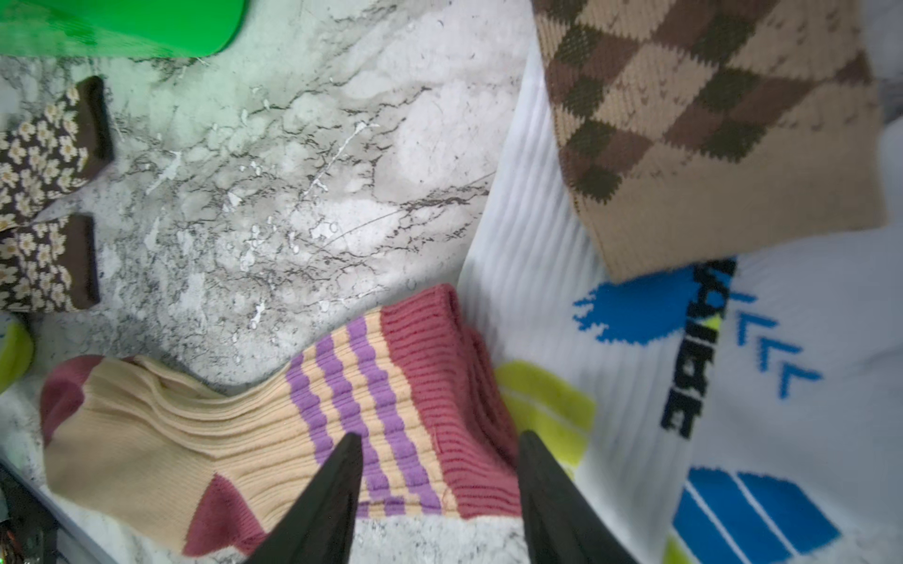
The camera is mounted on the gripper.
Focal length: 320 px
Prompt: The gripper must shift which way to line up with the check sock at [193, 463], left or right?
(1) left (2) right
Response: 1

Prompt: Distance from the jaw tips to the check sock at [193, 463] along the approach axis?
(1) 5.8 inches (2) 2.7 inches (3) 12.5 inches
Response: 2

